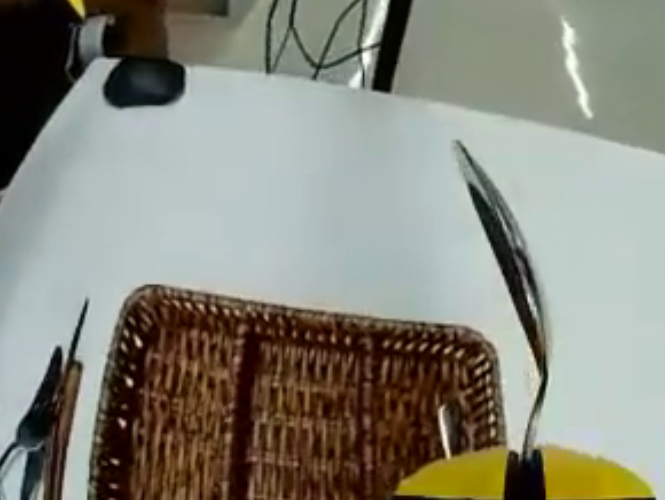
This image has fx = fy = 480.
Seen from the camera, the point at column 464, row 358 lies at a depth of 0.33 meters.
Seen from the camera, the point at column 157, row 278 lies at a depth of 0.38 meters.
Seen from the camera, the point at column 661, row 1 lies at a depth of 3.16 meters.
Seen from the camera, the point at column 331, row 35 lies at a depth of 2.06 meters.
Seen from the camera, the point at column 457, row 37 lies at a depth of 2.26 meters.
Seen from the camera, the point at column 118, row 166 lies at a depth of 0.44 meters.
